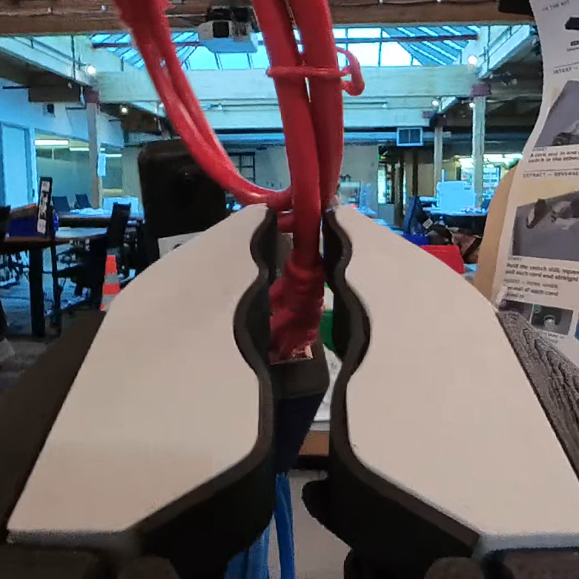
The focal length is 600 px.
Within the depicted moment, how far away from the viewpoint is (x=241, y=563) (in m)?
0.229

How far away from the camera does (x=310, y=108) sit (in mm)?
114

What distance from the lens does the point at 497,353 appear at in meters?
0.087

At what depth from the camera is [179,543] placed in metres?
0.070
